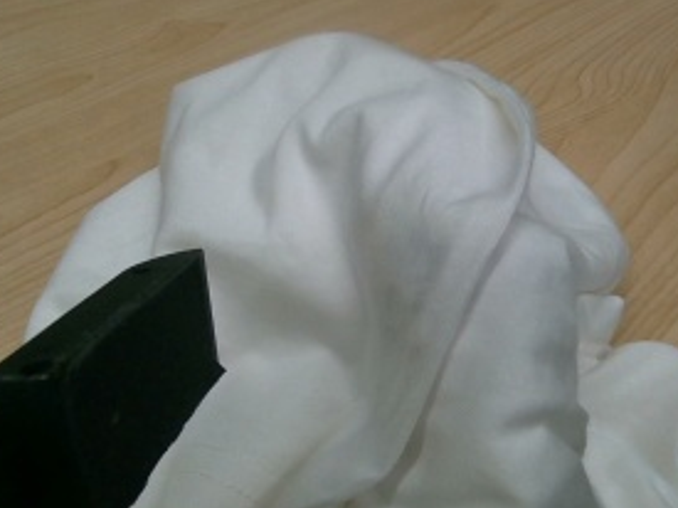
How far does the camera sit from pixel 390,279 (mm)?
Its depth is about 122 mm.
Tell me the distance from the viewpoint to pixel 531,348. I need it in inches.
Estimated at 4.0 in.
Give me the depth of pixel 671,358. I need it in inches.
The depth is 5.4 in.
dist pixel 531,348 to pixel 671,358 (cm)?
Estimated: 6.5 cm.
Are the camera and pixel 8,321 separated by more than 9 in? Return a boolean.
False
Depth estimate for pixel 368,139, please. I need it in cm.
Looks like 14.0 cm.
